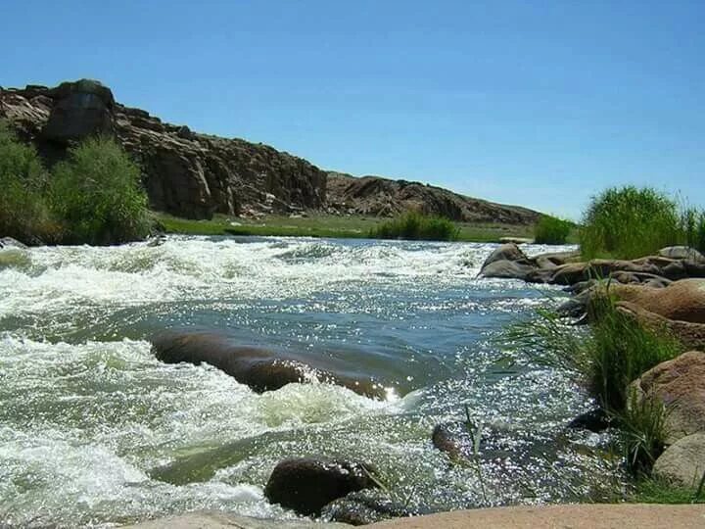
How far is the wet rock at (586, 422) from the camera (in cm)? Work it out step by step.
Edge pixels: (567, 427), (605, 412)
Actual size: about 34.7 cm
Apparent size = sqrt((605 - 567)^2 + (427 - 412)^2) = 41 px
Focal length: about 720 px
Depth = focal length * actual size / apparent size = 720 * 34.7 / 41 = 609.4 cm
